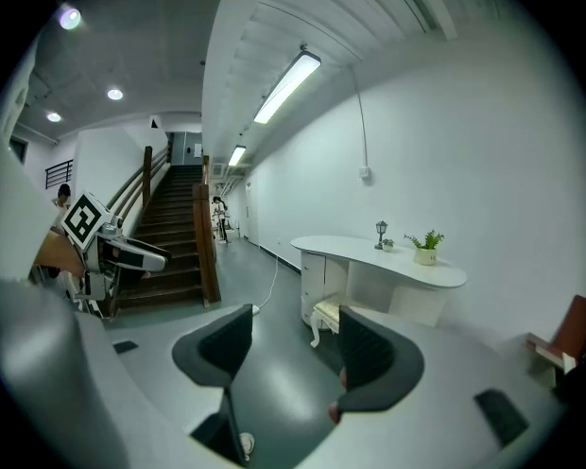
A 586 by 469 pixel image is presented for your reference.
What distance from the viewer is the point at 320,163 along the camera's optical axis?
1615 millimetres

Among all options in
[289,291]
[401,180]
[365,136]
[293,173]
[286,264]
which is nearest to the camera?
[401,180]

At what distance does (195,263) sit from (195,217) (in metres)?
1.112

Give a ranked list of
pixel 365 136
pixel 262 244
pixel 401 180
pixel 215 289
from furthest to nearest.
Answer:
pixel 262 244 → pixel 215 289 → pixel 365 136 → pixel 401 180

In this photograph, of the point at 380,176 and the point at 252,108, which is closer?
the point at 380,176

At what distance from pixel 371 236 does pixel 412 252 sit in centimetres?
42.0

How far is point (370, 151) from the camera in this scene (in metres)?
1.075

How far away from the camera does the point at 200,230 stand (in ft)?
4.401

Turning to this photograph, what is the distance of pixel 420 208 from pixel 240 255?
3.394 m

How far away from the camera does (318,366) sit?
0.777 meters

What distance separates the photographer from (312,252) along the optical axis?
3.334ft

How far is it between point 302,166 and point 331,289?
5.395ft

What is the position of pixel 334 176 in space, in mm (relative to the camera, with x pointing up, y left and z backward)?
(637, -449, -1471)

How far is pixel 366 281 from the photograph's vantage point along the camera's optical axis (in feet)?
4.075

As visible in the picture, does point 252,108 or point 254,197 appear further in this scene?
point 254,197

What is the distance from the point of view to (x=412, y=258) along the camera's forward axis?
2.226 ft

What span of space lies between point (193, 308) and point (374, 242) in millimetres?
1990

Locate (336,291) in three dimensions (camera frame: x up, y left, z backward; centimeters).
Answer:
(-44.6, -33.6, -104.3)

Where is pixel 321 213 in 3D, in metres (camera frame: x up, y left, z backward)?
(0.258, -0.349, -1.698)

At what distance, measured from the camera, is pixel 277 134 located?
8.074 ft

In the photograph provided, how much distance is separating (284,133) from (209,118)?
1286 millimetres

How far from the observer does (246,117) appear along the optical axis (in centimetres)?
202.0

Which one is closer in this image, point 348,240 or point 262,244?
point 348,240
